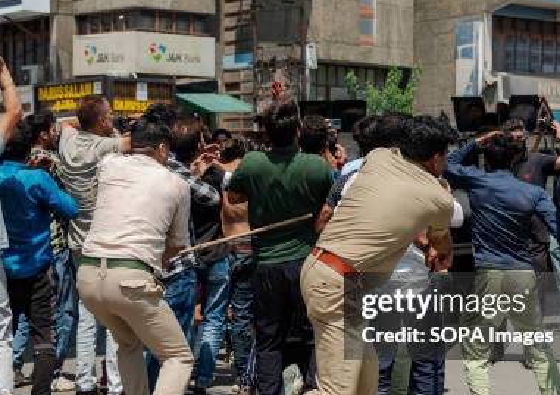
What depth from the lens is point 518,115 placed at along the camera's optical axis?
14.3 meters

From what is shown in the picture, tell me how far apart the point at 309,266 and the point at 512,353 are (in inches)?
191

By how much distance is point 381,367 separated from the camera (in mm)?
6233

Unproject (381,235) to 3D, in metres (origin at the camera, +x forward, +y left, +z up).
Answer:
(5.25, -0.48, -0.18)

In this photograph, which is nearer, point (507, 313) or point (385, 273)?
point (385, 273)

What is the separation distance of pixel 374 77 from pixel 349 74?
2809 mm

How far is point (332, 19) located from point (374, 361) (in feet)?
104

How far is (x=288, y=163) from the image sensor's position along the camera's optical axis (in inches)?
269

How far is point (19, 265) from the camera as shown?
22.7 ft

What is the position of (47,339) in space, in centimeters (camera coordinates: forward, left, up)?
(685, 143, -88)

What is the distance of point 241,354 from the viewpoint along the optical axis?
7.77 metres

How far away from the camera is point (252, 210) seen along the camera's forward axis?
272 inches

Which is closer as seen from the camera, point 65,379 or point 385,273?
point 385,273

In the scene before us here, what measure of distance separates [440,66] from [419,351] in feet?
108

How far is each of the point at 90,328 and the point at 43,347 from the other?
0.88 m

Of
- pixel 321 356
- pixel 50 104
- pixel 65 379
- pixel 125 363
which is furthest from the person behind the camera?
pixel 50 104

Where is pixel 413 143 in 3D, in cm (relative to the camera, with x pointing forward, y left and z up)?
(546, -65, 26)

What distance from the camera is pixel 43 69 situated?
124 ft

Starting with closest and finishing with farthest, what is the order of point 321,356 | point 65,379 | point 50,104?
1. point 321,356
2. point 65,379
3. point 50,104

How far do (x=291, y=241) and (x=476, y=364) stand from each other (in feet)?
4.45

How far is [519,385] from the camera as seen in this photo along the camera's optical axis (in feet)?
27.9

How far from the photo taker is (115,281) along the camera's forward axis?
593 cm

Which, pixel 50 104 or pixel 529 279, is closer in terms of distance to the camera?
pixel 529 279
